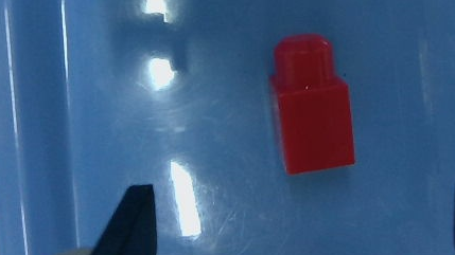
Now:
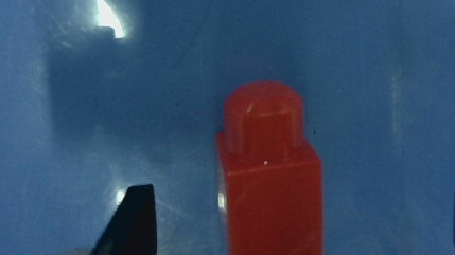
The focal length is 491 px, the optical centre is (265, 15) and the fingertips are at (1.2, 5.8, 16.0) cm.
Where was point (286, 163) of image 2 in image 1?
[321, 88]
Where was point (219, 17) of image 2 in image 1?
out of view
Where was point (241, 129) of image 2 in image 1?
[285, 64]
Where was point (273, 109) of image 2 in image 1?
[308, 48]
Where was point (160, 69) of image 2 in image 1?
[224, 28]
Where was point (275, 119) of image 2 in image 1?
[310, 55]
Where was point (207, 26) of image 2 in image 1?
out of view
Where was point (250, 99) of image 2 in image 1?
[292, 43]
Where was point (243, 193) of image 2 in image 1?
[290, 109]
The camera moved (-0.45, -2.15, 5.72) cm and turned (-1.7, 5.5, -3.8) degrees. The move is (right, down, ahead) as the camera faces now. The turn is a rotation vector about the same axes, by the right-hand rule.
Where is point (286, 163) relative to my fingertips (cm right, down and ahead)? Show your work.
Same point in image 1: (321, 88)
Lens distortion: small
With the camera's turn undone = (321, 88) rotated by (1.7, -5.5, 3.8) degrees = (269, 75)
Parallax in y = 75 - 163 = -88 px
Pixels from centre = 75 - 15 = 60 px
Depth = (focal length × move down - pixels from centre × move ahead) / parallax = (491 × (-2.15) - 60 × 5.72) / (-88) = (-1055.65 - 343.2) / (-88) = -1398.85 / (-88) = 15.9 cm
Right of the camera = (x - centre x) × depth / focal length = (286 - 265) × 15.9 / 491 = 0.7 cm
Down from the camera = (y - centre y) × depth / focal length = (163 - 15) × 15.9 / 491 = 4.8 cm
From the fingertips = (right, down, depth) - fingertips = (0.7, 4.8, 15.9) - (1.2, 5.8, 16.0) = (-0.5, -1.0, -0.1) cm
If I closed now, would that point be between the fingertips? maybe
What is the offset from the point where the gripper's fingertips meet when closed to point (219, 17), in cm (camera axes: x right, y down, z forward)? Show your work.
Same point in image 1: out of view, so can't triangulate
Depth ≈ 17.0 cm
Right of the camera = (x - centre x) × depth / focal length = (219 - 265) × 17.0 / 491 = -1.6 cm
Down from the camera = (y - centre y) × depth / focal length = (17 - 15) × 17.0 / 491 = 0.1 cm
From the fingertips = (right, down, depth) - fingertips = (-1.6, 0.1, 17.0) - (1.2, 5.8, 16.0) = (-2.8, -5.7, 1.0) cm
If I closed now, would that point be between the fingertips? no
